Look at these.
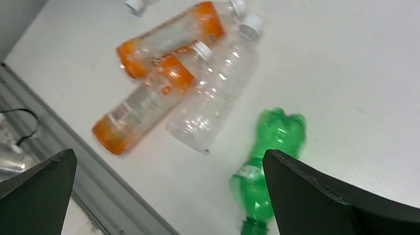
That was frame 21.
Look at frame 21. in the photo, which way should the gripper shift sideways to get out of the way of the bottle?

Right.

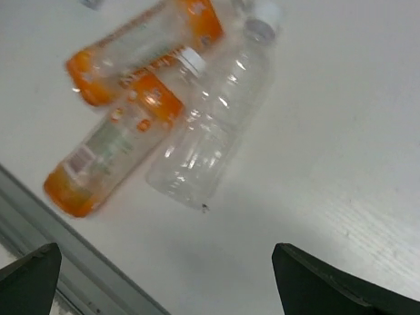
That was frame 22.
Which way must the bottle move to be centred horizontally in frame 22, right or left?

Right.

